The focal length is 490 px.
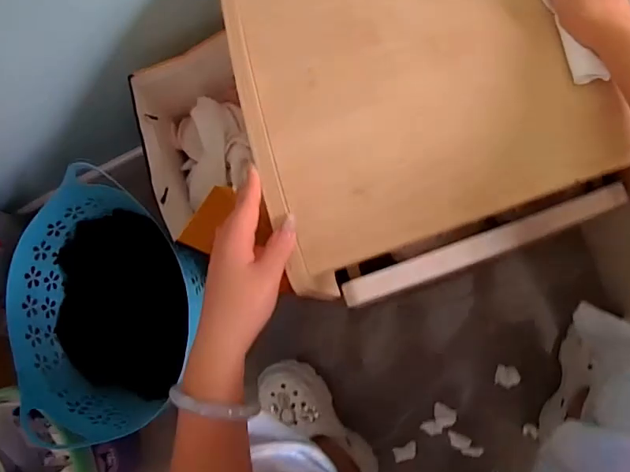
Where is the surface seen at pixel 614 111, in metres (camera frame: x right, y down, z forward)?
(0.260, -0.110, 0.357)

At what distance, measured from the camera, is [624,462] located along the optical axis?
34.2 centimetres

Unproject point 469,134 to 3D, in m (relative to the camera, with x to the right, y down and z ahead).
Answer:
(0.125, -0.084, 0.375)

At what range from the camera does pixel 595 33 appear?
342 millimetres

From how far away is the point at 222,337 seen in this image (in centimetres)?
32.7

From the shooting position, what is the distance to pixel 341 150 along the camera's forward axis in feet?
1.294

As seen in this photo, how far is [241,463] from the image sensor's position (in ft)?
1.076

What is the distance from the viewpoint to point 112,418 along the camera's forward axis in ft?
2.202

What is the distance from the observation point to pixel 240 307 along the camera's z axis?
0.333 meters

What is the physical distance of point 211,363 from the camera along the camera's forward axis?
324mm

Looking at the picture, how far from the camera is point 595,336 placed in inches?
18.53
